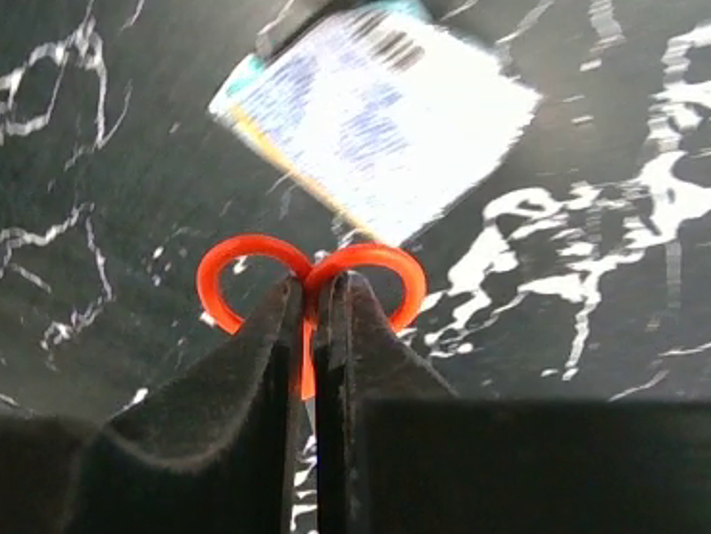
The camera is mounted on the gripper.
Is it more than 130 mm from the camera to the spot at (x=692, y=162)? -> yep
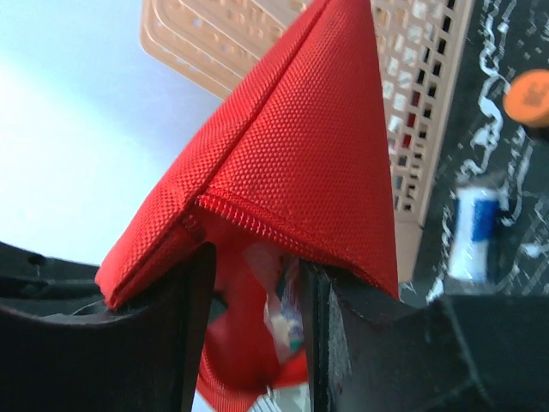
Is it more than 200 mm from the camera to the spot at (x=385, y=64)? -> yep
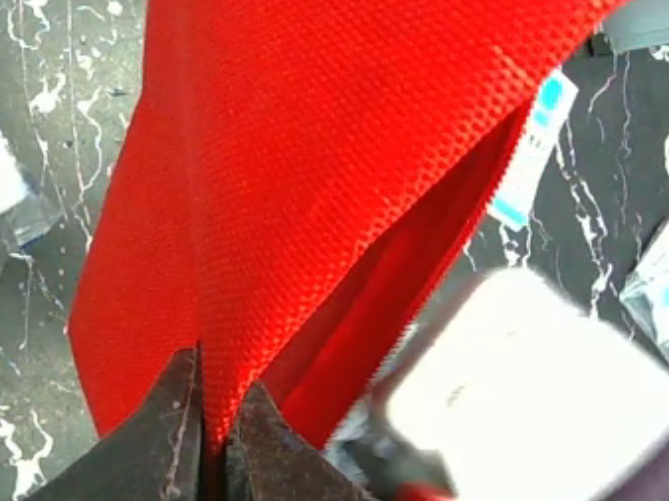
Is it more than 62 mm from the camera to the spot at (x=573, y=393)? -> yep
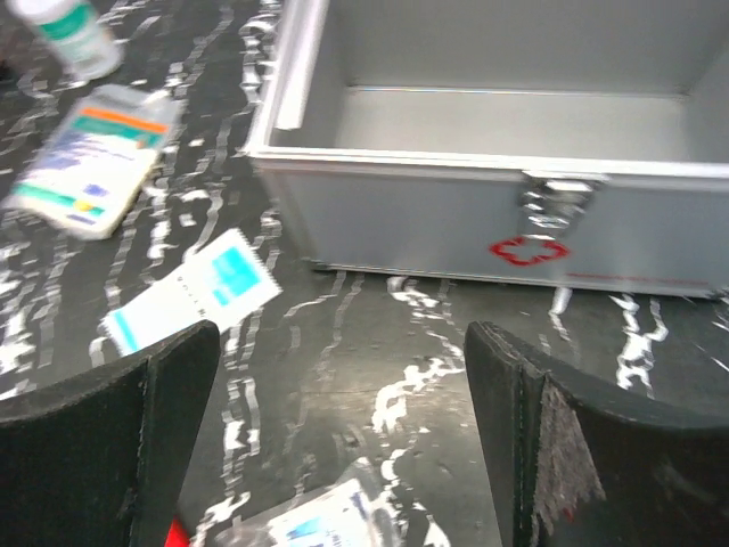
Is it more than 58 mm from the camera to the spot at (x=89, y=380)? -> yep
